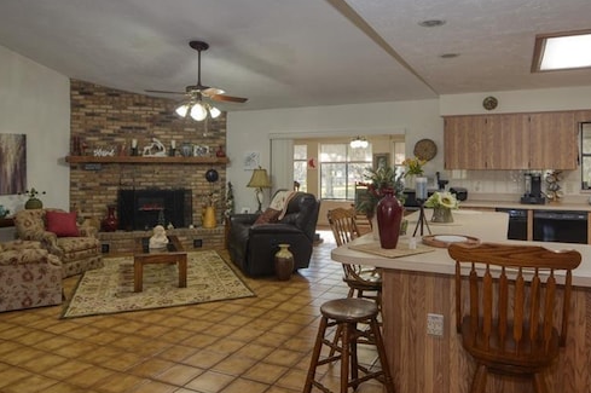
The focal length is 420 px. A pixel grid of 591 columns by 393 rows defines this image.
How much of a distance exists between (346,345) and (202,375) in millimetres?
1195

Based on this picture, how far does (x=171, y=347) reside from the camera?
337cm

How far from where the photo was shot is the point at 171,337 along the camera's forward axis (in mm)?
3559

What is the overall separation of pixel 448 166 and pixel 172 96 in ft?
15.6

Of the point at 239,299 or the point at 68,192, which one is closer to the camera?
the point at 239,299

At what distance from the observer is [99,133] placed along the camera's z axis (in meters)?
7.25

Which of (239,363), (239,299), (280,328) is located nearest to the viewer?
(239,363)

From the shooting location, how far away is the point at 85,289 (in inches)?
194

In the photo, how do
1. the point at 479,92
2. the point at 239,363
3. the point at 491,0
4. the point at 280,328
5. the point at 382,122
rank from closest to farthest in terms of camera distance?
the point at 491,0, the point at 239,363, the point at 280,328, the point at 479,92, the point at 382,122

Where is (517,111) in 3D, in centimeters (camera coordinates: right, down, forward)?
(288, -109, 524)

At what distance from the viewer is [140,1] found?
159 inches

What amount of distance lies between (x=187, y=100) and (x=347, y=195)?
606 centimetres

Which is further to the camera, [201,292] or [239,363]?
[201,292]

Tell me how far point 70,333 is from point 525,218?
4911 millimetres

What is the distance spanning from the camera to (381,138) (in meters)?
9.90

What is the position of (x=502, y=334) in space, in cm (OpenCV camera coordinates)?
(88, 58, 177)

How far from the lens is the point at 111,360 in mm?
3178

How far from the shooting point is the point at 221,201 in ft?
26.5

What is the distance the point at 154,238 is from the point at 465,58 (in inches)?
153

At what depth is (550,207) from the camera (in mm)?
4905

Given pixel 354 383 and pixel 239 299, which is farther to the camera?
pixel 239 299

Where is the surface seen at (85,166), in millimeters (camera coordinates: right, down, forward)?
(-3383, -501, 7142)

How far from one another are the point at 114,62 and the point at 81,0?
5.75 feet
